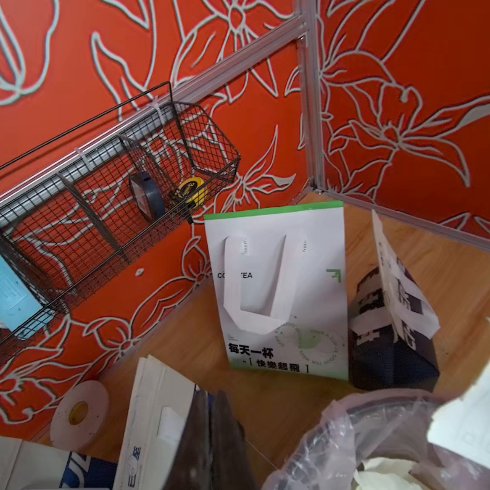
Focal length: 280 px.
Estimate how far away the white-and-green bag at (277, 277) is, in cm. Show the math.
Actual span: about 24.9 cm
Edge pixels: (273, 208), (284, 370)
Span in pixels = sqrt((284 - 273)^2 + (370 - 208)^2) = 162 px
Depth = focal length * actual span / span in pixels = 280 * 24.9 / 162 = 43.0 cm
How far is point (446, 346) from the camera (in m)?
0.46
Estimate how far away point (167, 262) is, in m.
0.66
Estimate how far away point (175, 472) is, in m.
0.06
